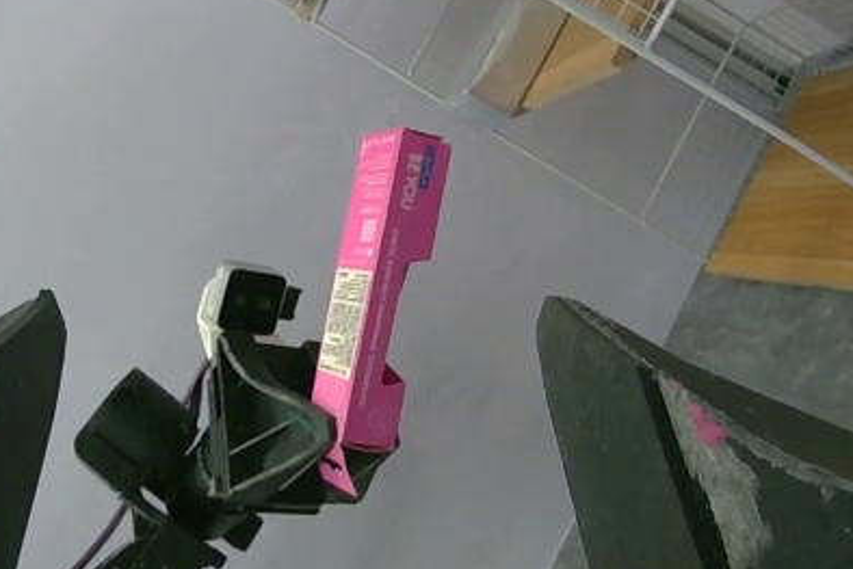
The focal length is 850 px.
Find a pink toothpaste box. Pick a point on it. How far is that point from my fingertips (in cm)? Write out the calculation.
Where the fingertips would meet: at (301, 317), depth: about 14.9 cm
Pink toothpaste box: at (399, 174), depth: about 42.0 cm
Forward = object depth - fingertip depth = 42.0 - 14.9 = 27.1 cm
Right of the fingertips: about 4.5 cm
Down from the fingertips: about -3.3 cm
Distance = sqrt(forward^2 + right^2 + down^2) = sqrt(27.1^2 + 4.5^2 + (-3.3)^2) = 27.7 cm
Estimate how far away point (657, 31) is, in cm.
41.0
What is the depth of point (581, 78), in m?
0.458
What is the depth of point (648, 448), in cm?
10.4
